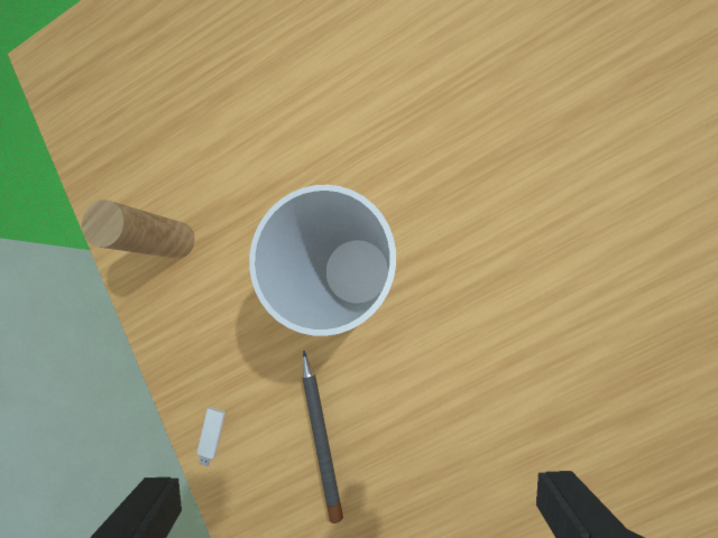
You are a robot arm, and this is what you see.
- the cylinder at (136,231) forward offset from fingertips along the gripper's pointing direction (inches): 6.4
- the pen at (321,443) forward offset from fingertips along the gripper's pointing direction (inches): 6.2
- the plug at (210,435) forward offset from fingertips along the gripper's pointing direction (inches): 7.0
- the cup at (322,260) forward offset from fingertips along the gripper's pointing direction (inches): 7.3
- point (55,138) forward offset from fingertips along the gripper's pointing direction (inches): 10.7
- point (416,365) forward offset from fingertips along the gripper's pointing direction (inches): 6.6
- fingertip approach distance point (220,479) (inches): 6.9
